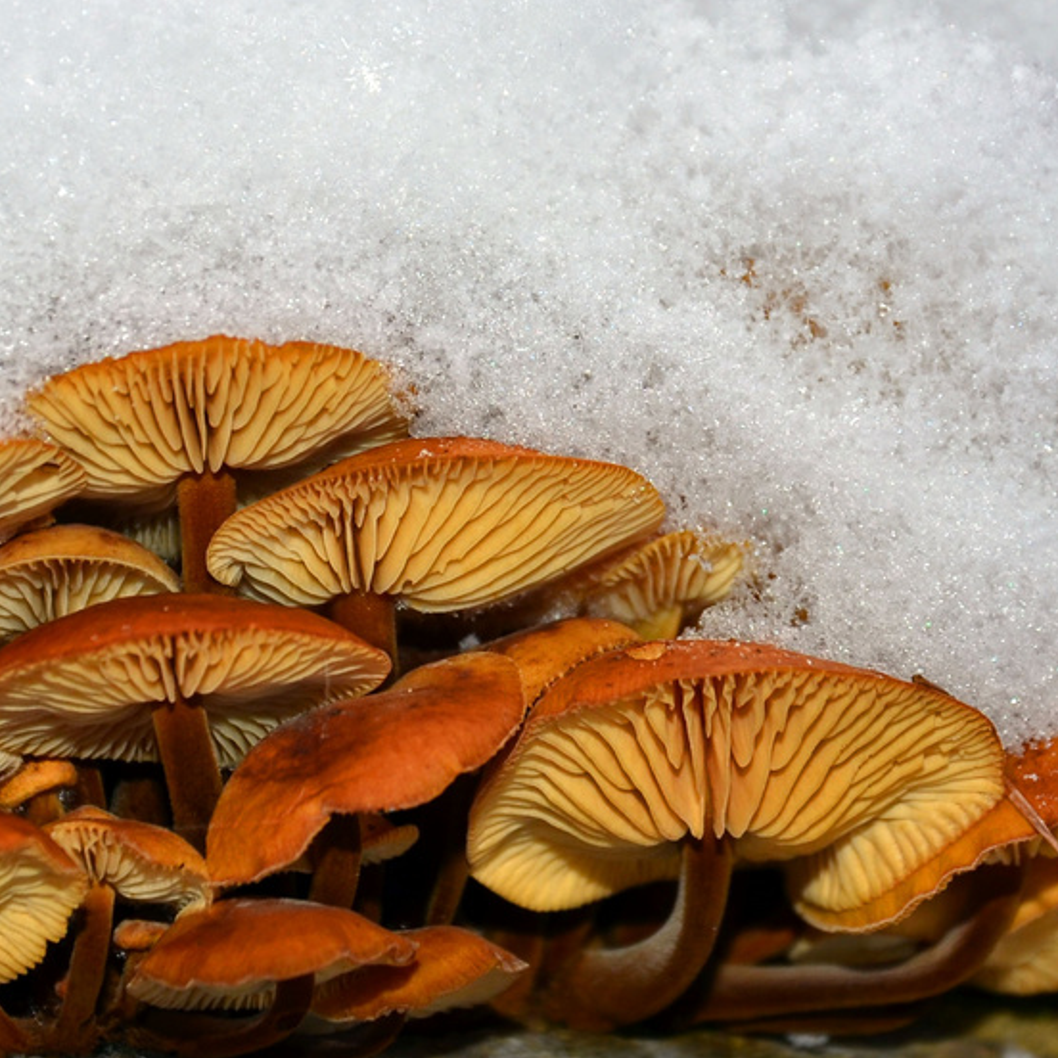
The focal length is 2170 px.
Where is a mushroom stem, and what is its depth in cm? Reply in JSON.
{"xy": [859, 982], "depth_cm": 19.6}
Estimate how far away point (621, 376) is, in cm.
17.2
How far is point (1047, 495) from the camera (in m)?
0.179
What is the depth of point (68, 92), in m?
0.166
